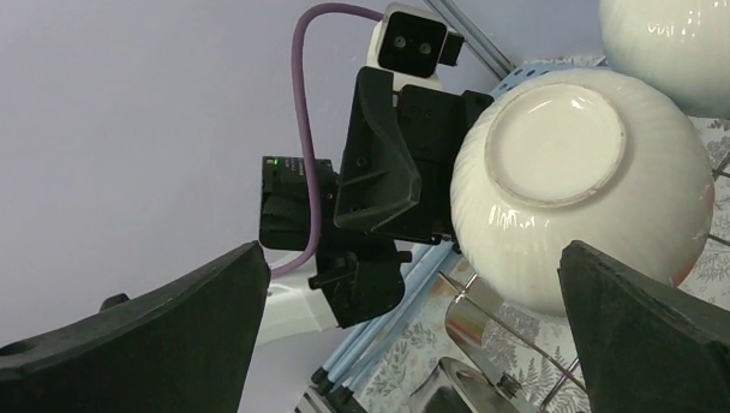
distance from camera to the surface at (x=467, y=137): 238 millimetres
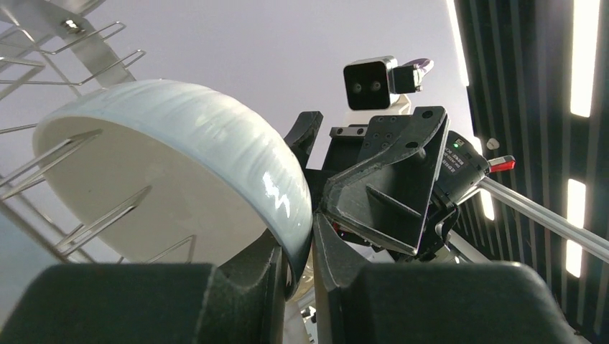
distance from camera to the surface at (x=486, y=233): 3814 millimetres
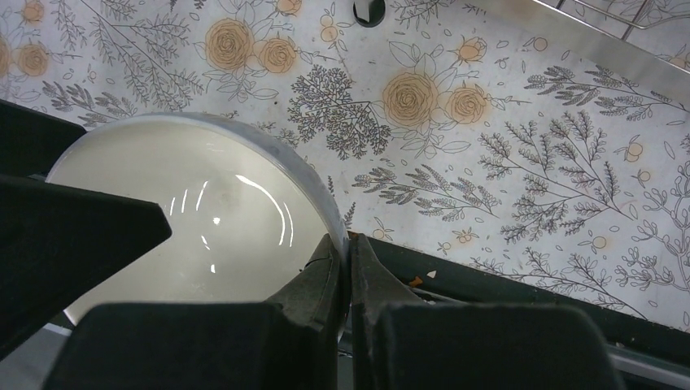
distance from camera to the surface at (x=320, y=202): 115 millimetres
